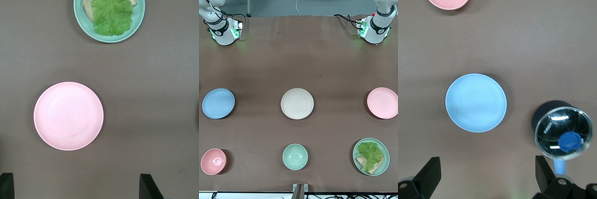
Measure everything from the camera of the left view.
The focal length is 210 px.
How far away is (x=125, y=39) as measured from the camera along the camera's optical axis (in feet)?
2.086

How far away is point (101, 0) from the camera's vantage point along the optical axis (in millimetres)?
578

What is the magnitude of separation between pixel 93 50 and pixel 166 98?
0.270 meters

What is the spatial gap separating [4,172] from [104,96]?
0.378 meters

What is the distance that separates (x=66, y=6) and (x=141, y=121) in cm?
40.1

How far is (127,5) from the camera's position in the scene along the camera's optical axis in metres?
0.584

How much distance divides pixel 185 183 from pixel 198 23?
1.686 feet

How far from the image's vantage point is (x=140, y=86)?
0.658 meters

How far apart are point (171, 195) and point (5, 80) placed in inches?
25.26

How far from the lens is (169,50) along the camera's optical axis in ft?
2.161

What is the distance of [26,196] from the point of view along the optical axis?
0.642 meters

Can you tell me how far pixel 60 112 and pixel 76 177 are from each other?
214mm

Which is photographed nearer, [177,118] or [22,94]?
[22,94]

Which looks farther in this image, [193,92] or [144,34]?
[193,92]

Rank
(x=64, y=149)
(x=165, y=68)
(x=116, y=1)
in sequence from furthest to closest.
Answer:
(x=165, y=68) → (x=64, y=149) → (x=116, y=1)

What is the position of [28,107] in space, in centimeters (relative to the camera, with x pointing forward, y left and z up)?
(61.6, 20.8, -2.4)

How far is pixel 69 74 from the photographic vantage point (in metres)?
0.624

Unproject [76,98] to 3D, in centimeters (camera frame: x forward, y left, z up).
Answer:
(62.8, 6.7, 0.3)

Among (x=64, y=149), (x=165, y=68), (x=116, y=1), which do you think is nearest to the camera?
(x=116, y=1)

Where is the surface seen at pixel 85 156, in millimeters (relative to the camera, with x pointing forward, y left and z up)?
(657, 45, -176)

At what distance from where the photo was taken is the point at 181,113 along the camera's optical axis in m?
0.686

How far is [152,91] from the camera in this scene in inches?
26.17

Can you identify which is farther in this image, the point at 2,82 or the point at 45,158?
the point at 45,158
